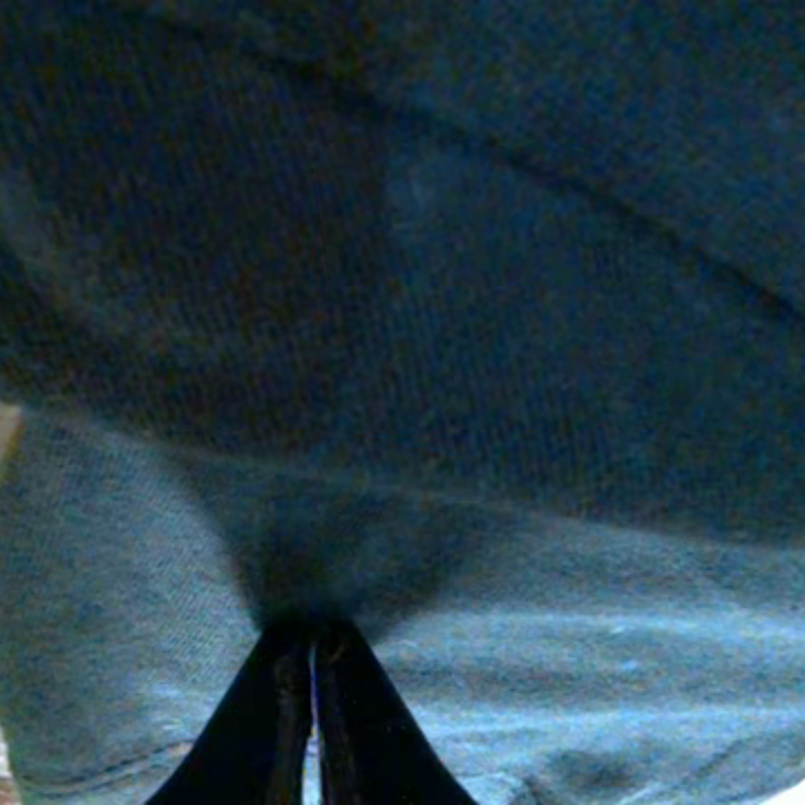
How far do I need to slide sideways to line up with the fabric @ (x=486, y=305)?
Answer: Right: 0.016 m.
